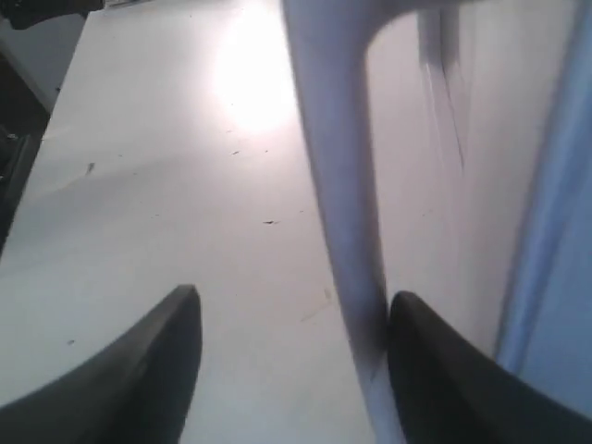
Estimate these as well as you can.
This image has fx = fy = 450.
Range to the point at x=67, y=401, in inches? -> 2.6 in.
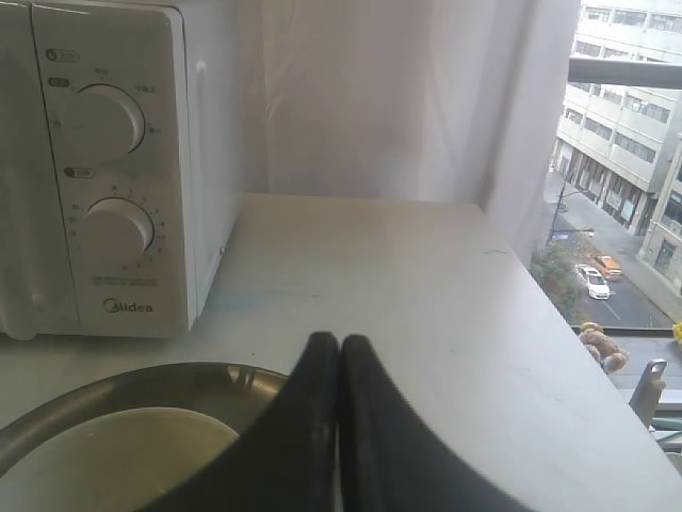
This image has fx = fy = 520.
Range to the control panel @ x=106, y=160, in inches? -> 13.0 in.
